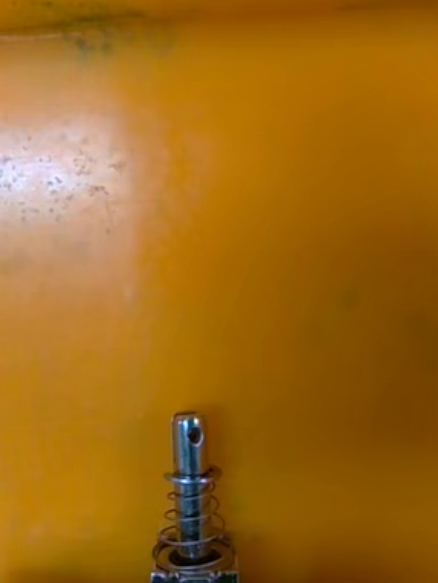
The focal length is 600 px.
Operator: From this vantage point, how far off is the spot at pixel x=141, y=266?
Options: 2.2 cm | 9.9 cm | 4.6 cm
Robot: 9.9 cm
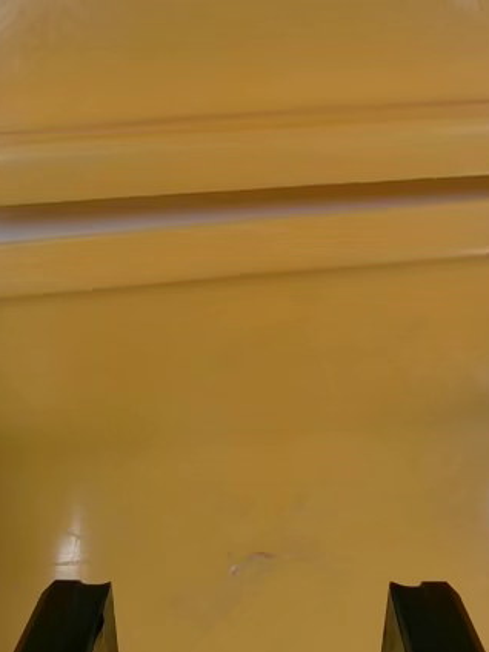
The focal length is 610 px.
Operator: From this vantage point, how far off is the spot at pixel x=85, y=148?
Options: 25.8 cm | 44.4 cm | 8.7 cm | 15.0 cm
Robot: 15.0 cm
